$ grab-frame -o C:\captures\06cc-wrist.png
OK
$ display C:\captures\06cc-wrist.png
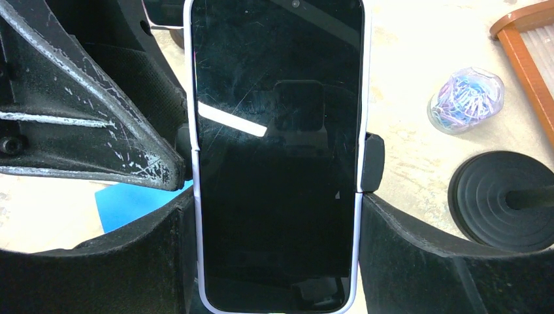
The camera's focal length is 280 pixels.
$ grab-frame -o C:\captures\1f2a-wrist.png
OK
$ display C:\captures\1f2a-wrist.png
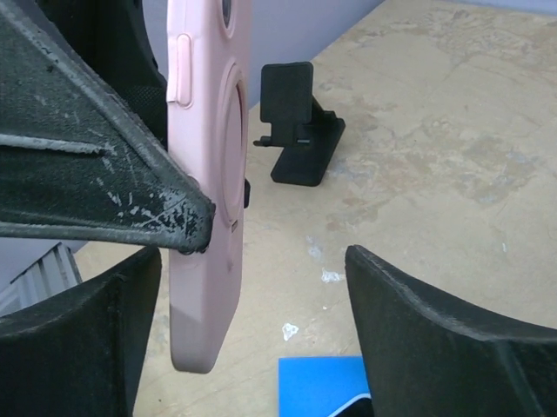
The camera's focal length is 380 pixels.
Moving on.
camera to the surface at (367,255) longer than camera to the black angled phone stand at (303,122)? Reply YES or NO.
NO.

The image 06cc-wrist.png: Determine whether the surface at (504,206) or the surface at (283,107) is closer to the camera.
The surface at (283,107).

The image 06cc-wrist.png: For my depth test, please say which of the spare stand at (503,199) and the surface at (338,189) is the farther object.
The spare stand at (503,199).

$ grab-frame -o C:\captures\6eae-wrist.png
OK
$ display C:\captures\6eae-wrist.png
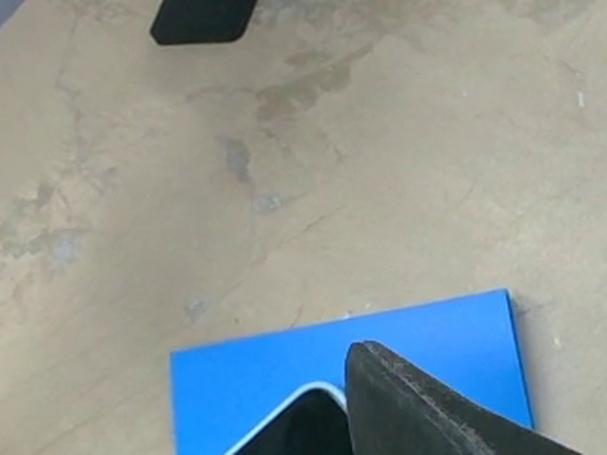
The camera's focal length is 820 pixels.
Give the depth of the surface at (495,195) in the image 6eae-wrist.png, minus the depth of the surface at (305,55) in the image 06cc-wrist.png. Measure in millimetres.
291 mm.

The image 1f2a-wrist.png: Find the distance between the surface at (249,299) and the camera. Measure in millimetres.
Approx. 412 mm.

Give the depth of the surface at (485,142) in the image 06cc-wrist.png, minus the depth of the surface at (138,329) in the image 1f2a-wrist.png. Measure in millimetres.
208 mm.

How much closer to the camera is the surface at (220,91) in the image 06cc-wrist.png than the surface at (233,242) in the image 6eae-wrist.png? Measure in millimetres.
330 mm.

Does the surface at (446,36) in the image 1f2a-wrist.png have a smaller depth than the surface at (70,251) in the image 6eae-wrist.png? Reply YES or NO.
NO.

